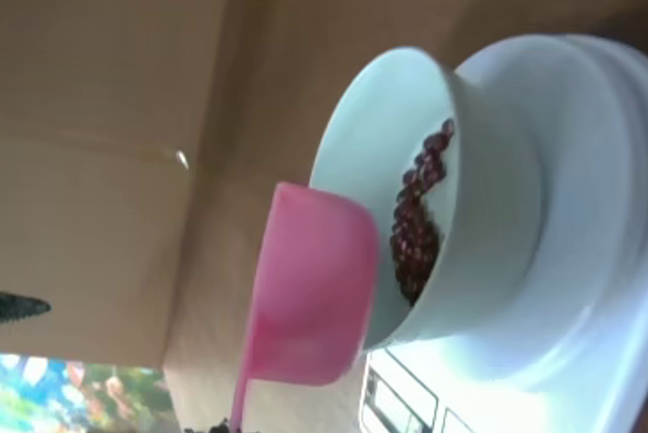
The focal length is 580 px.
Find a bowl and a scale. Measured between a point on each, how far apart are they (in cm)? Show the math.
Bowl: pixel (405, 95), depth ≈ 24.8 cm
Scale: pixel (499, 405), depth ≈ 23.1 cm
Gap in the image plane ≈ 13.3 cm
Depth gap = 24.8 − 23.1 = 1.7 cm
Total distance = √(gap in the image plane² + depth gap²) = √(13.3² + 1.7²) = 13.4 cm
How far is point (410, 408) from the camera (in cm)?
29.5
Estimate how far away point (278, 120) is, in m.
0.63
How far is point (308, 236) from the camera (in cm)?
11.6
